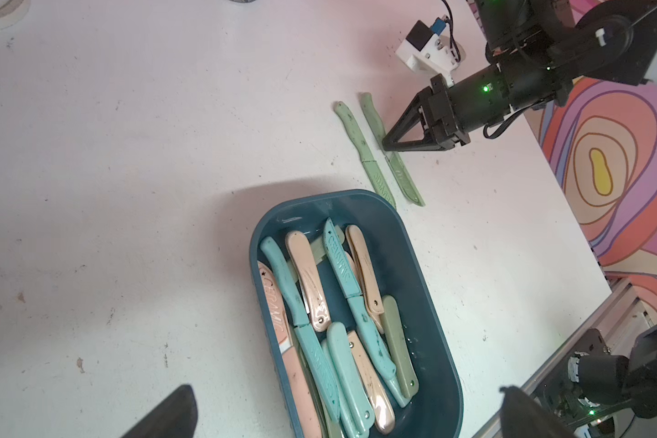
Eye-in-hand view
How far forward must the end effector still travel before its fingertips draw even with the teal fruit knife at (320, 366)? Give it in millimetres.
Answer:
About 136 mm, forward only.
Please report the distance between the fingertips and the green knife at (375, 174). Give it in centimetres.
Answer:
Roughly 33 cm.
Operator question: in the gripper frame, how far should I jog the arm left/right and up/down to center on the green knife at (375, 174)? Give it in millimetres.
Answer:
Move the gripper 41 mm right and 33 mm down.
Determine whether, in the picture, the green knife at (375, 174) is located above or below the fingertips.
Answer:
The green knife at (375, 174) appears above the fingertips in the picture.
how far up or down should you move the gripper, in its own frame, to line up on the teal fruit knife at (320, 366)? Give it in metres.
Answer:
Shift 0.14 m down.
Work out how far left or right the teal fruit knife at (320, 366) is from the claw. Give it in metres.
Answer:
Something like 0.02 m left.
